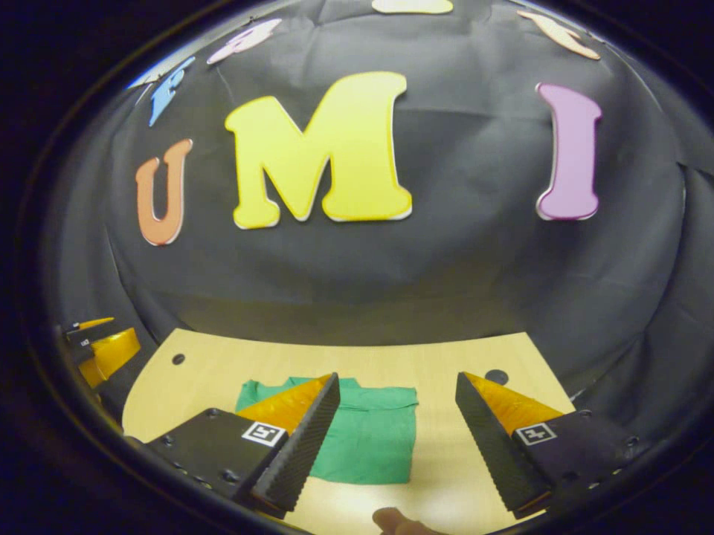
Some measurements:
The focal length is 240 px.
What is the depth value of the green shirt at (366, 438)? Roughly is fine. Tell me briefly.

Maybe 316 millimeters.

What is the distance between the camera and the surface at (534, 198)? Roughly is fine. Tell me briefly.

Around 296 millimeters.

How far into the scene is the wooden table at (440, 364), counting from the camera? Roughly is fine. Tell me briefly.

The camera is 480 millimeters from the wooden table at (440, 364).

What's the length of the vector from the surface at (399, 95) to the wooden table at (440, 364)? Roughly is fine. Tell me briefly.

Just about 624 millimeters.

